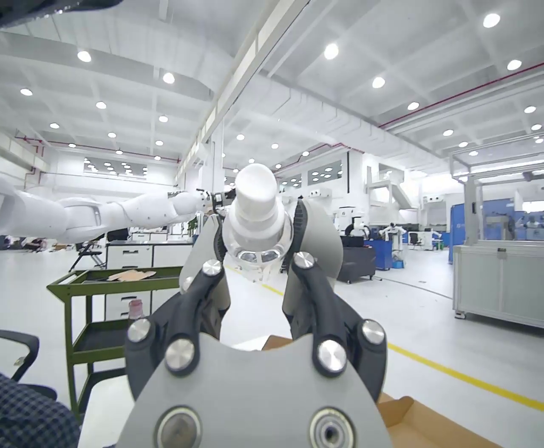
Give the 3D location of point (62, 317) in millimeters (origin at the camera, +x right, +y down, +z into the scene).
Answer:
(-2154, 1076, 1962)

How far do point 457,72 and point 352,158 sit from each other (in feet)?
10.095

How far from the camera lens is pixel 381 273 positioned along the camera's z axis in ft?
12.746

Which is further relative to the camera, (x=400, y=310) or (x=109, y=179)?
(x=109, y=179)

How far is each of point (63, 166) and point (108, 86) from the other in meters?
3.815

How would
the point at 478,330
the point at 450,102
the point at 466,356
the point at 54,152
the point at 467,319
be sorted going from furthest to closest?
the point at 54,152, the point at 450,102, the point at 467,319, the point at 478,330, the point at 466,356

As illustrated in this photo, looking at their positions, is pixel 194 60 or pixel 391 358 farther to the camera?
pixel 194 60

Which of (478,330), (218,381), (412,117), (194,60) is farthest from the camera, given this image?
(412,117)

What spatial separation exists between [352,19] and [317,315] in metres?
3.823

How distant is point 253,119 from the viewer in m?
4.765

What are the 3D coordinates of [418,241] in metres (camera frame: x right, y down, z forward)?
(4.417, 0.767, 5.758)

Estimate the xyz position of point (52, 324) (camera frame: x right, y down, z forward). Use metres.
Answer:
(-2.115, 1.073, 1.807)

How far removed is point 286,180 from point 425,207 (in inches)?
160.07

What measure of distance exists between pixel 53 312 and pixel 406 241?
24.859 ft

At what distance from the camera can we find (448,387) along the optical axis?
1.124m

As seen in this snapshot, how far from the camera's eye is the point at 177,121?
16.721 feet

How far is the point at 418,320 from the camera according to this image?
6.575ft

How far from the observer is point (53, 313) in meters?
2.019

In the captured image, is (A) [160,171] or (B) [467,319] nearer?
(B) [467,319]

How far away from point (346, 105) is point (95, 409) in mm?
5197

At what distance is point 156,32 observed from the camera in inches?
102.43

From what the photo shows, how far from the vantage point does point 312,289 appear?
0.078 m

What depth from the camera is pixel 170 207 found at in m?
0.657
